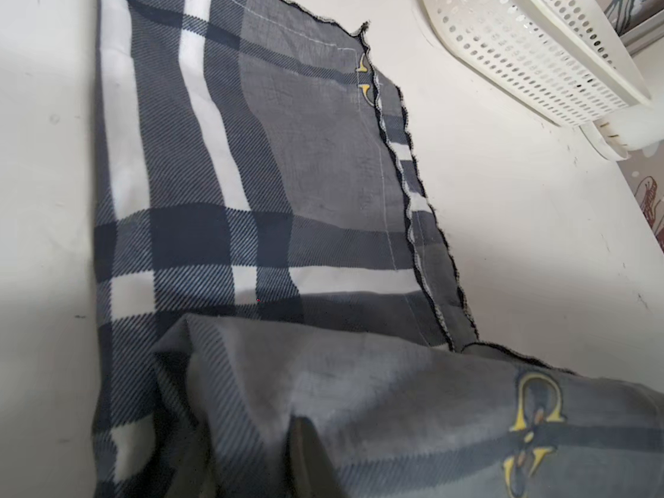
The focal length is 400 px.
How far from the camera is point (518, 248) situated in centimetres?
36.3

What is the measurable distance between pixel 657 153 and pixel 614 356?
0.504m

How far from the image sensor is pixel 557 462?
0.179 meters

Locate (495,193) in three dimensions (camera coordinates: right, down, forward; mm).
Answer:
(137, -47, 377)

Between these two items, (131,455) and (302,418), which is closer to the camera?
(302,418)

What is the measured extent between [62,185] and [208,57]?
0.099 m

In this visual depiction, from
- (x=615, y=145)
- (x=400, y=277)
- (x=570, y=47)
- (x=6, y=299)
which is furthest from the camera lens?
(x=615, y=145)

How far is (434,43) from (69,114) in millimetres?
381

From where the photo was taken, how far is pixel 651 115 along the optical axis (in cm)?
60.9

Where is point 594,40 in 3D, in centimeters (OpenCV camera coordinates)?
(36.4, -28.1, 62.1)

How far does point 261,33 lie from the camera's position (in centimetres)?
22.4

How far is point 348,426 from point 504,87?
0.472m

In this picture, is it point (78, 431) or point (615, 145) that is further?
point (615, 145)

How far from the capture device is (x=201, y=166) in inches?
6.30

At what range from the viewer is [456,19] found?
0.406 m

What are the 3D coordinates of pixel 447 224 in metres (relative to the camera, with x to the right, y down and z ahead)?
(0.077, -0.017, 0.297)

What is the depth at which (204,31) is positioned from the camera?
19.2 centimetres

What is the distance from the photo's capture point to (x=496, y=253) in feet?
1.096

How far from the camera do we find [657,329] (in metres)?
0.518

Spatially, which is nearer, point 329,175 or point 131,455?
point 131,455

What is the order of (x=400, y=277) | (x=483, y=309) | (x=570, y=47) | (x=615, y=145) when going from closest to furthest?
1. (x=400, y=277)
2. (x=483, y=309)
3. (x=570, y=47)
4. (x=615, y=145)

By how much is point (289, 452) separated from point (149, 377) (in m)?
0.062

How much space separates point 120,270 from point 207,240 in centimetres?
3.4
